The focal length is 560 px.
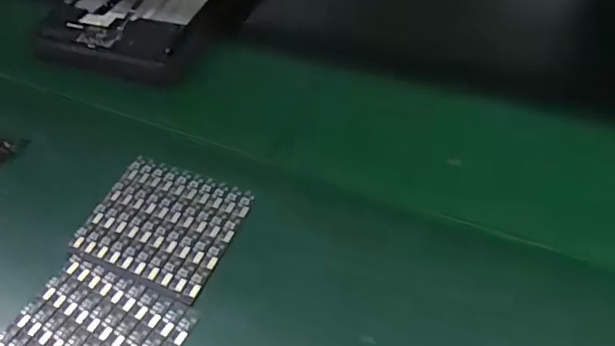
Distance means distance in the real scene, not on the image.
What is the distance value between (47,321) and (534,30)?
0.653 metres

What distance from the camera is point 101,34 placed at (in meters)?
0.482

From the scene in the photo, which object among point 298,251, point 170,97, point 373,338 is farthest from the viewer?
point 170,97

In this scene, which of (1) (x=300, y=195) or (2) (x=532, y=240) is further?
(1) (x=300, y=195)

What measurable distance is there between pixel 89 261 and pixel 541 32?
61.6 centimetres

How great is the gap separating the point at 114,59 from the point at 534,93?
569mm

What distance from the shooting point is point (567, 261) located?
1.068 ft

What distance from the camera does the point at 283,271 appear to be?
0.329 m

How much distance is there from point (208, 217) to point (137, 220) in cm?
4.9

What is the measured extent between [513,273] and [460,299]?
35 mm

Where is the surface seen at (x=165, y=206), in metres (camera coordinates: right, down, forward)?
(-0.096, 0.022, 0.378)

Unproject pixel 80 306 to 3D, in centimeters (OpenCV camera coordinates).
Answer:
(-13.7, 8.0, 34.0)

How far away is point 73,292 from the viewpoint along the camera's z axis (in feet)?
1.139

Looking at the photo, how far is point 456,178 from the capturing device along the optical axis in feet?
1.207

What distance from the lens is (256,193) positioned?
37.7 centimetres

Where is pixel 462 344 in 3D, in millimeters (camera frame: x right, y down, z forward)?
(82, 90, 307)

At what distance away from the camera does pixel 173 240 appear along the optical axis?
1.182 feet

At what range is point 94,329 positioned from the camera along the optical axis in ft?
1.076

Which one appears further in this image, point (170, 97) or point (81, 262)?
point (170, 97)

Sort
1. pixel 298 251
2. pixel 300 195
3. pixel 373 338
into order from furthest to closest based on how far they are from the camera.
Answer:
pixel 300 195 > pixel 298 251 > pixel 373 338

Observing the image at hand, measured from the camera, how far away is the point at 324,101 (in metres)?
0.433

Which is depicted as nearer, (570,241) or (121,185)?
(570,241)

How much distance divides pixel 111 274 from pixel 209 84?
0.185 m
